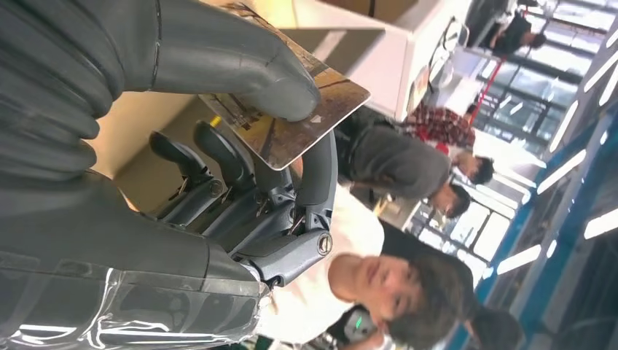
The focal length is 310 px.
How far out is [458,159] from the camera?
6.233ft
